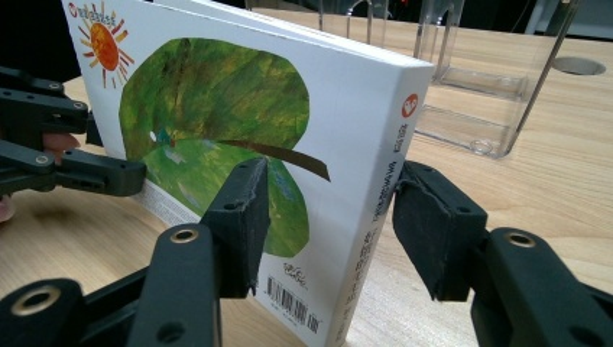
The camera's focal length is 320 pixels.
### Which one is more distant from the lens: the point at (571, 84) or the point at (193, 68)?
The point at (571, 84).

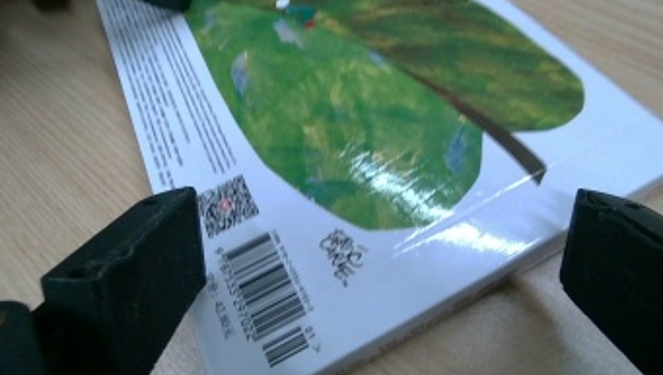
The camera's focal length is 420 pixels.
### Which one is more distant from the lens: the point at (634, 335) or the point at (294, 191)?
The point at (294, 191).

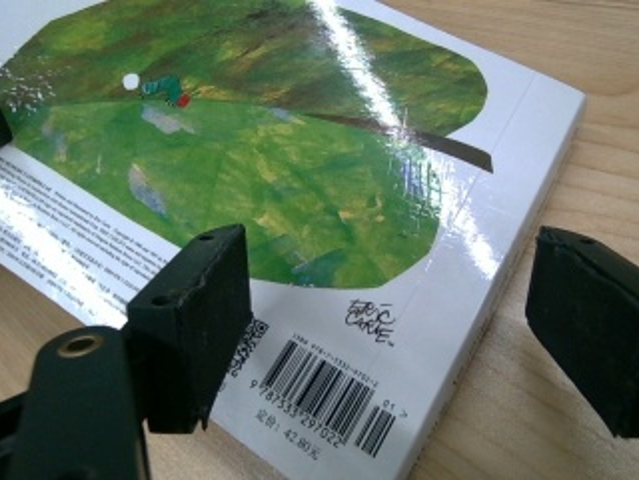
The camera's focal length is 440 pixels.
### Which one is more distant from the lens: the point at (170, 315) or the point at (386, 117)?
The point at (386, 117).

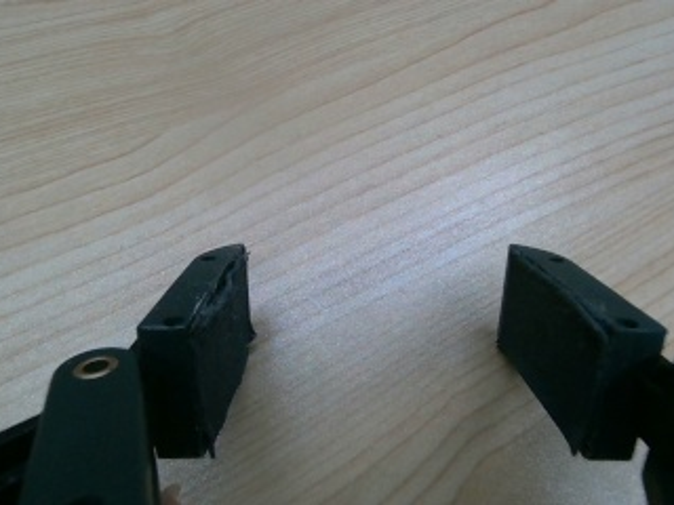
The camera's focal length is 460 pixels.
### Which one is more distant from the lens: the point at (165, 329) or the point at (161, 196)?
The point at (161, 196).

